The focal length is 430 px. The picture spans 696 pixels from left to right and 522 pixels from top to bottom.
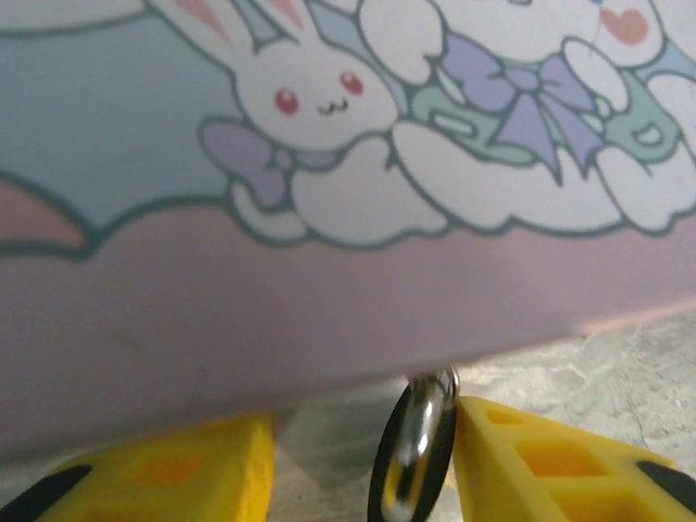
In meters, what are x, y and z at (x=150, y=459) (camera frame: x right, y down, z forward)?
(-0.030, 0.029, 0.063)

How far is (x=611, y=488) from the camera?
0.180ft

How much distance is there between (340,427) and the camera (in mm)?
101

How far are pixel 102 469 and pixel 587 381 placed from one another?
0.131 meters

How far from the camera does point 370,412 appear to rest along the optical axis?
0.343ft

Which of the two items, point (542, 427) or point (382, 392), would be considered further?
point (382, 392)

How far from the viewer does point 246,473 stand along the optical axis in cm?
6.5

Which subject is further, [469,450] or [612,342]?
[612,342]

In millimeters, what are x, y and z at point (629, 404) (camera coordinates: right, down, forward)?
(89, 46, 136)

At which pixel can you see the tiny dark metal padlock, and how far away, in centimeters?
(410, 468), 6.5 centimeters

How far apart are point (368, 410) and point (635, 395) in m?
0.095

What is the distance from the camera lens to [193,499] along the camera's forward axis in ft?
0.178

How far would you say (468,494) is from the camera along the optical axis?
3.03 inches

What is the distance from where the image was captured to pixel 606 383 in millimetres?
135

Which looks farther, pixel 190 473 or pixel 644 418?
pixel 644 418

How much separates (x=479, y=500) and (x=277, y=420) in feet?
0.152

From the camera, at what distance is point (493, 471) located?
6.4 centimetres

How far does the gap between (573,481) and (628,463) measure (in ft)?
0.034
